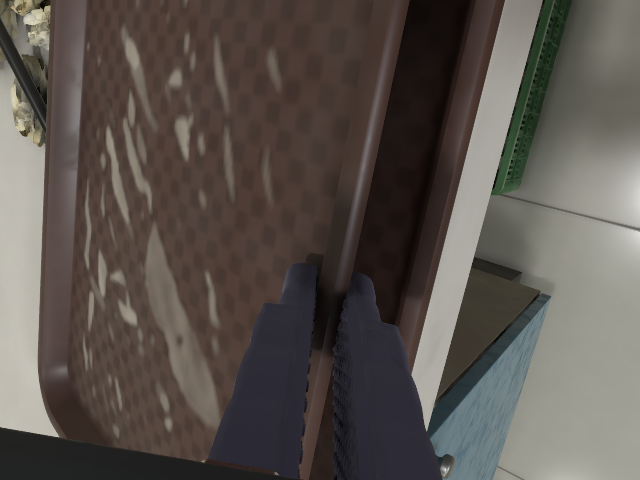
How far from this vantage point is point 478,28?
20.4 cm

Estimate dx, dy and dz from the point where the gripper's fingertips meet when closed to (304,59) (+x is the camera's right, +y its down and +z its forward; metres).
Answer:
(-0.009, -0.094, 0.000)

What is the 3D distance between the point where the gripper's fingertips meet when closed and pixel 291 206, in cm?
4.1

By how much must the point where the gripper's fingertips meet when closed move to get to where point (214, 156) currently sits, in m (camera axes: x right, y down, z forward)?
(-0.055, -0.064, 0.050)

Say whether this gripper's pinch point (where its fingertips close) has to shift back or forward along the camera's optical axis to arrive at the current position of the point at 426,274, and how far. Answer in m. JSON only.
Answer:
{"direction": "forward", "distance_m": 0.023}

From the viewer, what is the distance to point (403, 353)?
0.143 m

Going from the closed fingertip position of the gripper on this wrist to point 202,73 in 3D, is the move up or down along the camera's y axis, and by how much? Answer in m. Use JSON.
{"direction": "up", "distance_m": 0.105}

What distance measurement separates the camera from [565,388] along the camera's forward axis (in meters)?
1.088

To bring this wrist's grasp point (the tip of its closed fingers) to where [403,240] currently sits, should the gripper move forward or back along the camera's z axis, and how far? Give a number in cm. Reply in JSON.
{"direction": "forward", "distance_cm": 4.8}

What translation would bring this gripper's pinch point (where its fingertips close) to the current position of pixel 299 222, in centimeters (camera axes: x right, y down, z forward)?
(-1.1, -3.0, 0.9)

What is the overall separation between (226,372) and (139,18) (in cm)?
20.8

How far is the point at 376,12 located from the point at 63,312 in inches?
14.15

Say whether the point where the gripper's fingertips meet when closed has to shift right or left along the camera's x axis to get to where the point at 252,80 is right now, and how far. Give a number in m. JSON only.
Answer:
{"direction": "left", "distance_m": 0.032}

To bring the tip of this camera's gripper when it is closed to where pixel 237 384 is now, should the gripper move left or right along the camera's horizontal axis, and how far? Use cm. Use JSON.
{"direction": "left", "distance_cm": 2.0}

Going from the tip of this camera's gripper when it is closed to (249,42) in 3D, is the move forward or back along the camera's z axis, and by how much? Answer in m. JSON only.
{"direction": "forward", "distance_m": 0.025}

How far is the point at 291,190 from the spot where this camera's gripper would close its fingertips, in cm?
4.7

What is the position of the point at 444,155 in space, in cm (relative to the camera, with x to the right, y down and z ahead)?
(5.2, -3.5, 21.9)

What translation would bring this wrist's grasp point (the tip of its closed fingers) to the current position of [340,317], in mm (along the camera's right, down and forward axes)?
(5, 5, -26)

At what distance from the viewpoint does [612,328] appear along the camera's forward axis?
1.023 m
